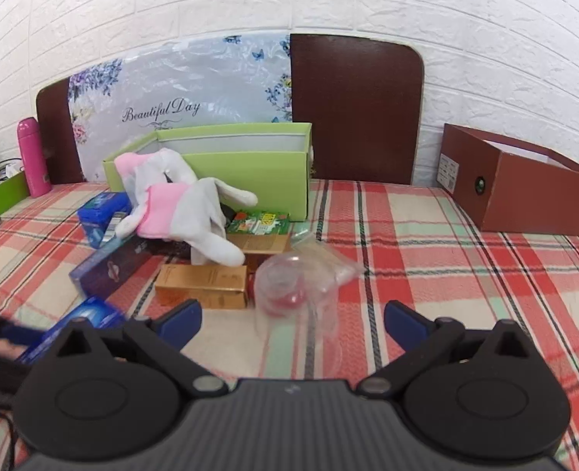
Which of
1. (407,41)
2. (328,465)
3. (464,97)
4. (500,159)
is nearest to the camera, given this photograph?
(328,465)

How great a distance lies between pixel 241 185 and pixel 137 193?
0.420 ft

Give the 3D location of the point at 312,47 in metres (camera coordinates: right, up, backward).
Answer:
(0.035, 0.286, -0.367)

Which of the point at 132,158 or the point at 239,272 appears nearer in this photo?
the point at 239,272

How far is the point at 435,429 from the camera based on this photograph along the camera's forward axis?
0.04 m

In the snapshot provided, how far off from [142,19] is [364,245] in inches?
21.62

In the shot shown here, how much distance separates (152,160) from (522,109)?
0.63 metres

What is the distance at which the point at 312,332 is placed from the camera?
8.29 inches

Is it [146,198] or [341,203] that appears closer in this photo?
[146,198]

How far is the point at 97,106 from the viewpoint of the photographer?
1.422 feet

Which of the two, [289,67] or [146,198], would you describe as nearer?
[146,198]

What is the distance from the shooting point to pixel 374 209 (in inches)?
14.30

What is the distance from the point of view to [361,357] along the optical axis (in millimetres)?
191

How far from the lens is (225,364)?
0.610ft

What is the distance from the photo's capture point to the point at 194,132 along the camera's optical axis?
44.2 centimetres

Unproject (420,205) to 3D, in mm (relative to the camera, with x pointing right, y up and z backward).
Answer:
(183, 42, -370)

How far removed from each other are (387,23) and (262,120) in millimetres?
269

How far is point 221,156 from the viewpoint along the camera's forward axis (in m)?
0.30

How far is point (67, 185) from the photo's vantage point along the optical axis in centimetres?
51.5

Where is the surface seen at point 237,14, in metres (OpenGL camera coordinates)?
(-0.087, 0.364, -0.362)

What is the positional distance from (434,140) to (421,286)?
312mm

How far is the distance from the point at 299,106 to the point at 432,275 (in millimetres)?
316

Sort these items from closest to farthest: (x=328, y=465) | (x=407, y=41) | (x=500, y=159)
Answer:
(x=328, y=465) < (x=500, y=159) < (x=407, y=41)
